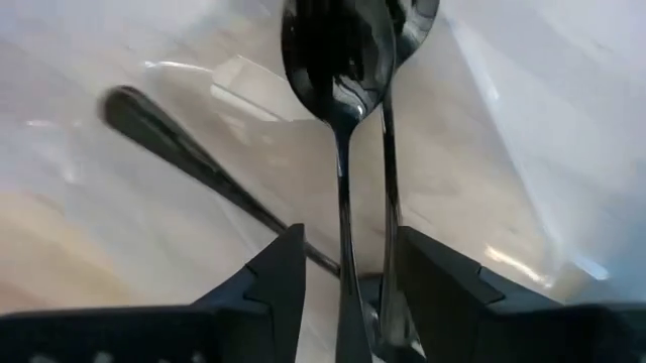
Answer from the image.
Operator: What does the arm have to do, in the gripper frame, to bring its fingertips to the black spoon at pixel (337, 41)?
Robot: 0.8 cm to the left / 6.1 cm up / 1.5 cm forward
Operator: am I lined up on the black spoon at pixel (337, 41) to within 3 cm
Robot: no
